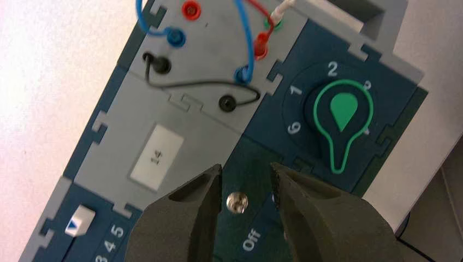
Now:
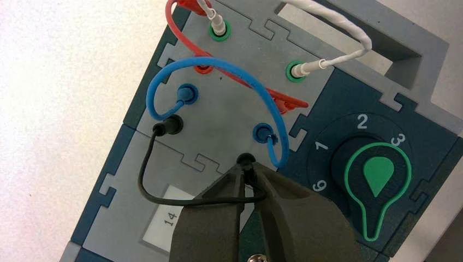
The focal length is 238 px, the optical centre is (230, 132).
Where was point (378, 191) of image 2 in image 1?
[343, 125]
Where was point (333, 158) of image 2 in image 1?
[306, 102]
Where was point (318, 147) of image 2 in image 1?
[293, 92]
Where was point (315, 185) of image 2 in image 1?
[290, 127]
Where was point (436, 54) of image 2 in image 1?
[397, 10]
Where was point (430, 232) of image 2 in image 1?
[404, 199]
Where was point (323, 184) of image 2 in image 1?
[297, 126]
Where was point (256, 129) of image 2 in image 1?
[237, 71]
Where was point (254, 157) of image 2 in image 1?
[234, 97]
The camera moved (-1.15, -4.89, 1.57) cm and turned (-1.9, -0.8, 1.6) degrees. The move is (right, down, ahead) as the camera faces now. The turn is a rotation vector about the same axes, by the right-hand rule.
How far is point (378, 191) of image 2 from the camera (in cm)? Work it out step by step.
Same point in image 1: (343, 125)
Lens distortion: small
With the camera's turn undone = (343, 125) rotated by (1.9, 0.8, -1.6) degrees = (347, 114)
Parallax in y = 114 - 191 = -77 px
Pixels from centre = 114 - 132 = -18 px
Depth = (focal length · move down - pixels from centre · move ahead) / parallax = (238 · (-4.89) - (-18) · 1.57) / (-77) = (-1163.82 - (-28.26)) / (-77) = -1135.56 / (-77) = 14.7 cm
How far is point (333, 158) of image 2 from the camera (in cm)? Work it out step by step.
Same point in image 1: (306, 102)
Lens distortion: small
With the camera's turn undone = (306, 102) rotated by (1.9, 0.8, -1.6) degrees = (309, 92)
Parallax in y = 92 - 158 = -66 px
Pixels from centre = 92 - 132 = -40 px
Depth = (focal length · move down - pixels from centre · move ahead) / parallax = (238 · (-4.89) - (-40) · 1.57) / (-66) = (-1163.82 - (-62.8)) / (-66) = -1101.02 / (-66) = 16.7 cm
